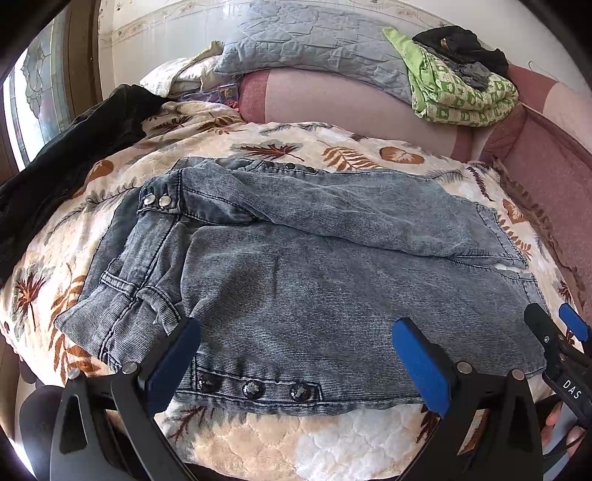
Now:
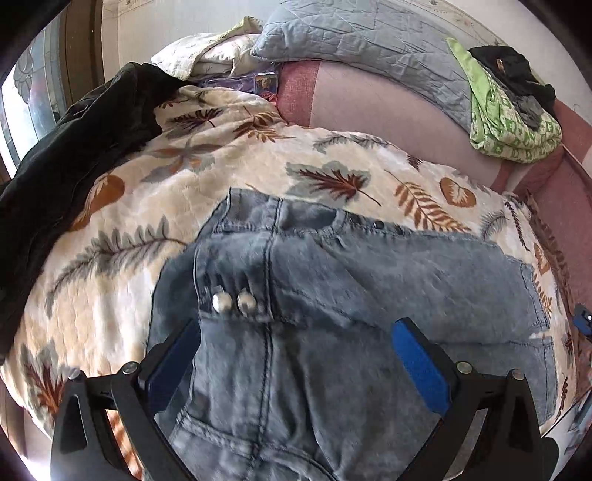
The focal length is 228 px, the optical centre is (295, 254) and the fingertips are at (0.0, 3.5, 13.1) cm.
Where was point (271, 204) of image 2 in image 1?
[205, 161]
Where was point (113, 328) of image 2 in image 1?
[86, 238]
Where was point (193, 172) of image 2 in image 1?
[159, 152]
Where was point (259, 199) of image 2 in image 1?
[198, 160]
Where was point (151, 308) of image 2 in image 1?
[111, 220]
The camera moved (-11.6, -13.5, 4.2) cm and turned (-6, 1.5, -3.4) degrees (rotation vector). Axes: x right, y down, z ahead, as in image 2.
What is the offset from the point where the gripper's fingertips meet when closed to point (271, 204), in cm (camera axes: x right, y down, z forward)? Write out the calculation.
In image 1: (205, 161)
Lens distortion: too large to triangulate
Depth: about 26.6 cm
Right of the camera = (x - centre x) * depth / focal length = (271 - 295) * 26.6 / 228 = -2.8 cm
Down from the camera = (y - centre y) * depth / focal length = (204 - 254) * 26.6 / 228 = -5.8 cm
Offset = (right, down, depth) - fingertips = (-2.8, -5.8, 26.6) - (0.0, 3.5, 13.1) = (-2.8, -9.3, 13.5) cm
Would the fingertips close on that exact spot? no
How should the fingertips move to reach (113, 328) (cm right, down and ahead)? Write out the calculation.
In image 1: (86, 238)
Lens distortion: too large to triangulate
Depth: about 16.1 cm
Right of the camera: about -17.8 cm
Down from the camera: about 7.3 cm
Offset = (right, down, depth) - fingertips = (-17.8, 7.3, 16.1) - (0.0, 3.5, 13.1) = (-17.8, 3.8, 3.0) cm
Would the fingertips close on that exact spot? no
